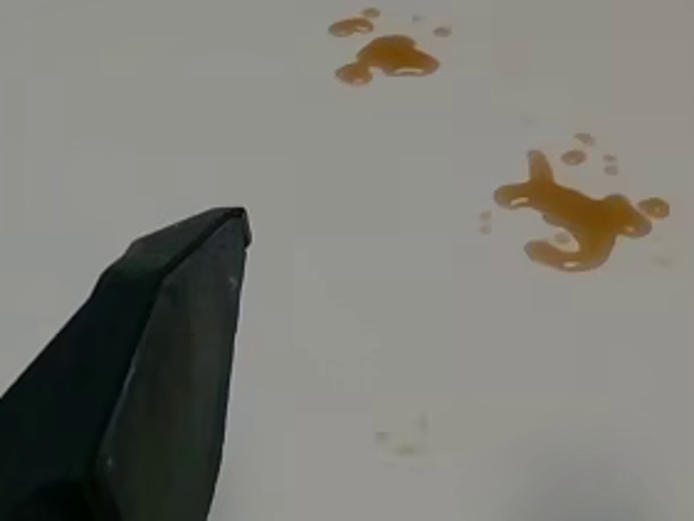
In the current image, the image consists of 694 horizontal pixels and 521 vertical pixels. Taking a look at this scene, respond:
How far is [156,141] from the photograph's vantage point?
0.846ft

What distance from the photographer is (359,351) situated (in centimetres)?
21.0

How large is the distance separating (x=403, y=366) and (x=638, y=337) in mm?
54

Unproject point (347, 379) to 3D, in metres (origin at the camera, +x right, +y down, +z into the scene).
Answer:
(0.001, 0.024, 0.205)

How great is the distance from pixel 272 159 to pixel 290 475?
9.4 cm

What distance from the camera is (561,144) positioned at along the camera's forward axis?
265 millimetres

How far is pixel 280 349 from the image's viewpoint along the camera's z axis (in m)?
0.210

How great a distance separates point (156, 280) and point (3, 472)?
0.026 meters

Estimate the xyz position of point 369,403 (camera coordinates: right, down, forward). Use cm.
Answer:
(0.5, 2.9, 20.1)

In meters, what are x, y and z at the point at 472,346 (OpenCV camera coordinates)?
(0.028, 0.018, 0.212)

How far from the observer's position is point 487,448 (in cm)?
19.3

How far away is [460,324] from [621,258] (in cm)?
4.7

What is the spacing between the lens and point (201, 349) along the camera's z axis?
110mm

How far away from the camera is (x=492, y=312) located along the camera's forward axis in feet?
0.720

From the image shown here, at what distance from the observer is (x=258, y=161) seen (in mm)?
255

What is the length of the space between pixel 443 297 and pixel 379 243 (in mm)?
22

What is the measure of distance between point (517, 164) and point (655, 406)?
82 mm

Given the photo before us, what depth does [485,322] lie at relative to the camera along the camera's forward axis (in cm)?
21.7
